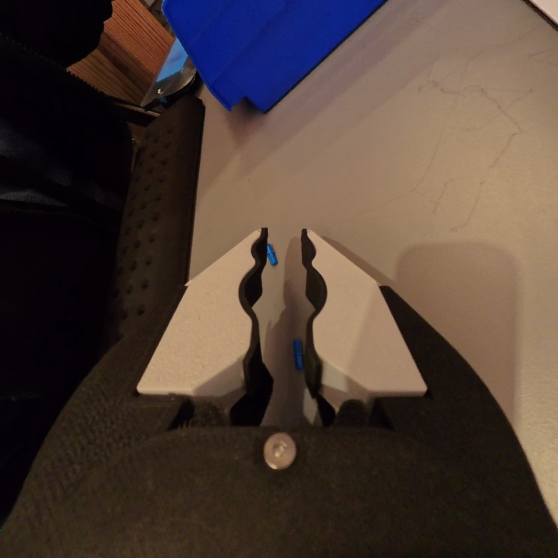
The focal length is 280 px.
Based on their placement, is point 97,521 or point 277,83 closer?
point 97,521

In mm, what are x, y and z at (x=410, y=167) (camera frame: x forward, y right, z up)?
(151, 74, 64)

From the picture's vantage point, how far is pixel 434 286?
0.132m

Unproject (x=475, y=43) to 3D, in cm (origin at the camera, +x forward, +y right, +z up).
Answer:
(14.5, 11.1, 13.4)

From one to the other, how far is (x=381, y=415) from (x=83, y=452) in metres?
0.060

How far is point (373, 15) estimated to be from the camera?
0.193m

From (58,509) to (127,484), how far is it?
0.037 feet

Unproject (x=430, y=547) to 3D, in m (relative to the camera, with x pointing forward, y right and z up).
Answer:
(0.042, 0.021, -0.037)

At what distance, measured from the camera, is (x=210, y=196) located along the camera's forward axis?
253mm

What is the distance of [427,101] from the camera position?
0.506 ft

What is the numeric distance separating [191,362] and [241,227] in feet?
0.522

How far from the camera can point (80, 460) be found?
5.5cm

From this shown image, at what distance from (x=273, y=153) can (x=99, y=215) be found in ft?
0.651

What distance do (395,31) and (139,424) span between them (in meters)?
0.258

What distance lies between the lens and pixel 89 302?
10.23 inches

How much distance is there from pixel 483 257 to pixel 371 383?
9.6cm

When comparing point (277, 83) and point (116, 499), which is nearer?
point (116, 499)

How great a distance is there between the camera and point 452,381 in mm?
67

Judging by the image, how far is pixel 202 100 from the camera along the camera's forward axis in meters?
0.310

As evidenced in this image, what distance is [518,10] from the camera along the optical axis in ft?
0.446
